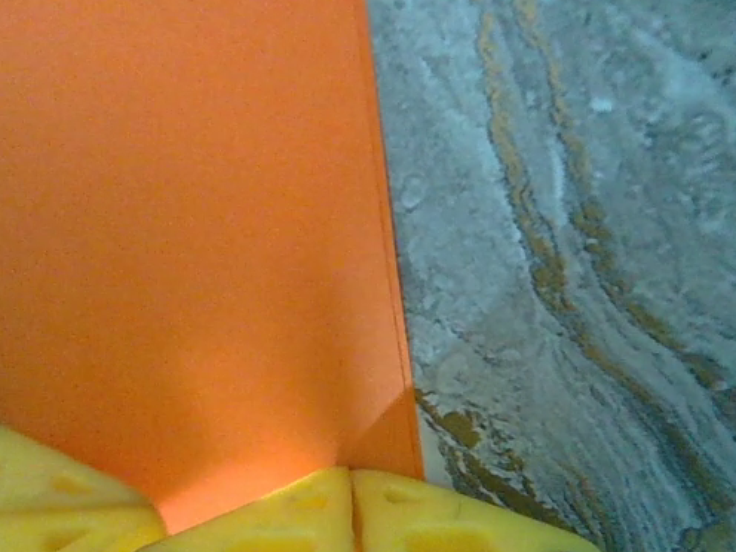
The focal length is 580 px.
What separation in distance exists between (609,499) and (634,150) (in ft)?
0.140

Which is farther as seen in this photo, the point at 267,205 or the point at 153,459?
the point at 153,459

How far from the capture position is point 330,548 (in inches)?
2.61

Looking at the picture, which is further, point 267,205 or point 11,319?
point 11,319

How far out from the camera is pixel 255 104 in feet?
0.227

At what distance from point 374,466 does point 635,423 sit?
38 mm

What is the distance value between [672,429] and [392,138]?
0.044 m

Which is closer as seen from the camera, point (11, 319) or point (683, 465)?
point (683, 465)

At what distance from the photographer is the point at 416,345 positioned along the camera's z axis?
75 millimetres

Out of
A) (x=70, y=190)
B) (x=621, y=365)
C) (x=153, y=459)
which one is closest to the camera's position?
(x=621, y=365)

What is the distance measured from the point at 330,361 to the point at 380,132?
0.033 m

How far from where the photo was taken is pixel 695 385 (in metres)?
0.060

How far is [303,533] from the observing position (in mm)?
71

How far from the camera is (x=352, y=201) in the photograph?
0.070 meters

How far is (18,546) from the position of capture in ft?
0.238

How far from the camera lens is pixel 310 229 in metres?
0.073

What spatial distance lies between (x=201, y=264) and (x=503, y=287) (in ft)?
0.140

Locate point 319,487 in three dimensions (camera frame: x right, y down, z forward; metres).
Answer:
(-0.007, 0.030, 0.082)

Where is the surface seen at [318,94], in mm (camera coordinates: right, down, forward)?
(-6, -21, 66)

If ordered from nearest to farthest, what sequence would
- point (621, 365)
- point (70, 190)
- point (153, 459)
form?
point (621, 365) → point (70, 190) → point (153, 459)

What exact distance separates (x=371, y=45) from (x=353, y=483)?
0.194 feet

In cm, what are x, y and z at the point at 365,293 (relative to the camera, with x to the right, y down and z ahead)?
(0.0, 0.2, 7.4)

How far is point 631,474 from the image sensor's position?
0.223 feet
